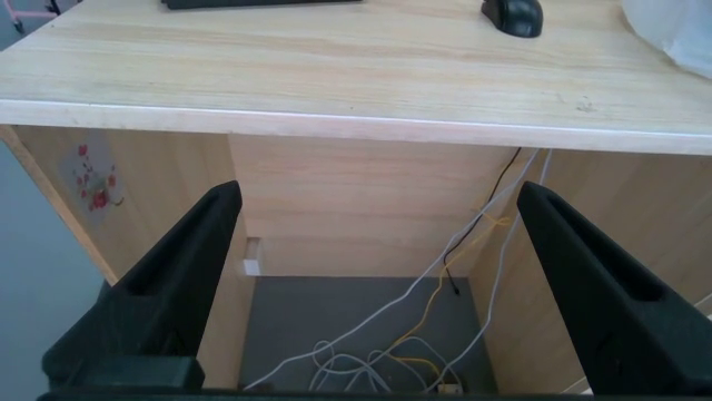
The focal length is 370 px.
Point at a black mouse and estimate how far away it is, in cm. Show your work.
Position in the image: (515, 16)
Edge pixels: (490, 18), (542, 18)
Size in pixels = 542 − 490 = 52 px
Real size ≈ 5.4 cm
Depth = focal length × real size ÷ size in pixels = 370 × 5.4 ÷ 52 = 38.4 cm
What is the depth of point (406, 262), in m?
1.205
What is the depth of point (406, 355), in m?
1.095
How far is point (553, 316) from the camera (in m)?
0.828
